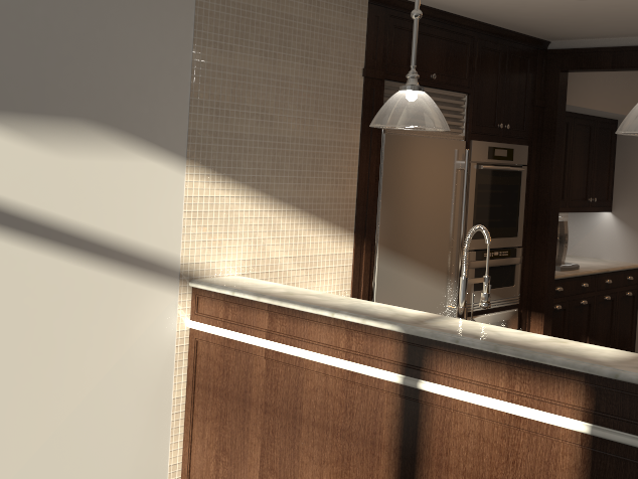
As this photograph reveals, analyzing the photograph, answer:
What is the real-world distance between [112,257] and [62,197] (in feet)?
1.16

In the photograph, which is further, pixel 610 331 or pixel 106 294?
pixel 610 331

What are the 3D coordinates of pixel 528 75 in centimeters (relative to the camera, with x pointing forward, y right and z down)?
(622, 145, -114)

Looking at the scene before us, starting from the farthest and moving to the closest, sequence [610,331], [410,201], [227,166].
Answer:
[610,331] > [410,201] > [227,166]

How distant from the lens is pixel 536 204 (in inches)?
255

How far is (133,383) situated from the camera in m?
3.78

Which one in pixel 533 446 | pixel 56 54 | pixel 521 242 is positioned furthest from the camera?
pixel 521 242

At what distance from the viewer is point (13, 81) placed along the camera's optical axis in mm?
3168

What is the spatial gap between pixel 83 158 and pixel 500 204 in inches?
133

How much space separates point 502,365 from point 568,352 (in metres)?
0.21

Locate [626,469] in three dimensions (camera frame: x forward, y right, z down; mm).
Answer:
(2797, 909, 679)

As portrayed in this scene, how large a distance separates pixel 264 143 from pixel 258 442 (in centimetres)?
139

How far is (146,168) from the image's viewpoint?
3702mm

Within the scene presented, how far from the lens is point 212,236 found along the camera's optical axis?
159 inches

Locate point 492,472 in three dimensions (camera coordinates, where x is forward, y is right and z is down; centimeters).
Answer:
(308, 57, 77)

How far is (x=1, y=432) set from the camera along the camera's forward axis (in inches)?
130

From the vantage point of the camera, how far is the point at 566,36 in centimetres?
611

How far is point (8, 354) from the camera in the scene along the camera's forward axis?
3.29 metres

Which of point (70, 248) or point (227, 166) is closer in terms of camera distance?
point (70, 248)

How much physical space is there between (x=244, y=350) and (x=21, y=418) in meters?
0.94

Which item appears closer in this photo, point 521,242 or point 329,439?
point 329,439

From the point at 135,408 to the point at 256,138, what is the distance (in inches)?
53.2

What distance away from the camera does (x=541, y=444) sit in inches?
117
